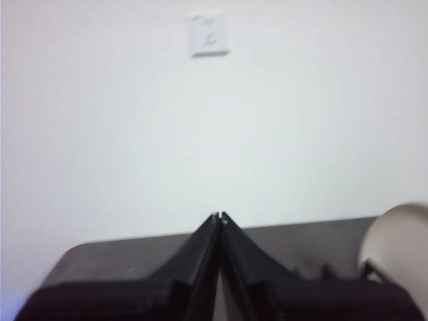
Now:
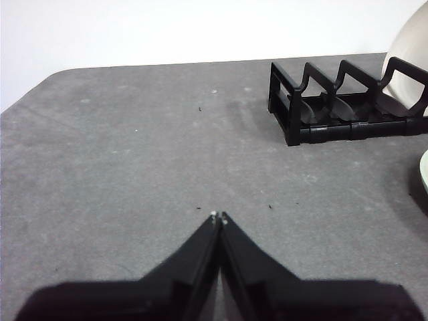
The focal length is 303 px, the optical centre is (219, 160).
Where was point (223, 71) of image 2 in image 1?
hidden
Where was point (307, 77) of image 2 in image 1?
hidden
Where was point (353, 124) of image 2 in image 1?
out of view
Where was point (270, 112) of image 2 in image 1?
hidden
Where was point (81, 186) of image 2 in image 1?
out of view
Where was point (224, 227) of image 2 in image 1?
on the gripper
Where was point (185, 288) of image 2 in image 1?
on the gripper
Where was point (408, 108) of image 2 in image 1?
hidden
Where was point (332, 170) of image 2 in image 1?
out of view
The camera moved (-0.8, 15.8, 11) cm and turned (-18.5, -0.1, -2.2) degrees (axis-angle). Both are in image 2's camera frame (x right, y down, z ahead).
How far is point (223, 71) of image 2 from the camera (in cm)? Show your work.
Match in image 1: hidden, so can't triangulate
Depth: about 66.7 cm
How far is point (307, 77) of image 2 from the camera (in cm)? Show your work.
Match in image 1: hidden, so can't triangulate
Depth: about 46.8 cm
